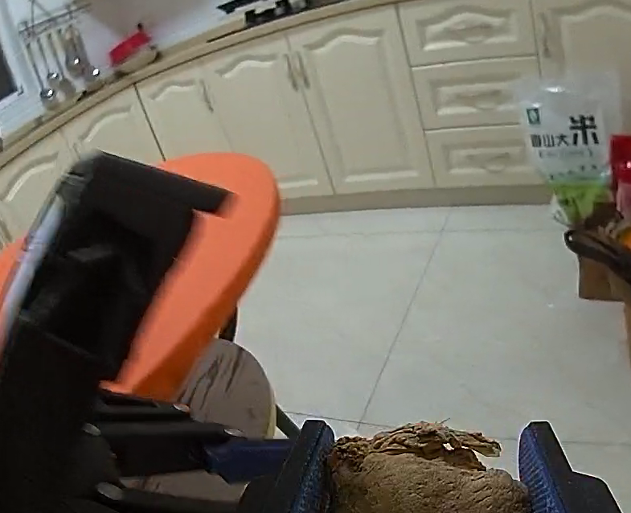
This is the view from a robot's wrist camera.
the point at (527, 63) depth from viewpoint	1.3m.
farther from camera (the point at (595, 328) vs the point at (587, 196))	The point at (587, 196).
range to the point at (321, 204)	2.0m.
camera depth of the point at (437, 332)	1.2m.
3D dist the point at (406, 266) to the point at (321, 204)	0.6m.
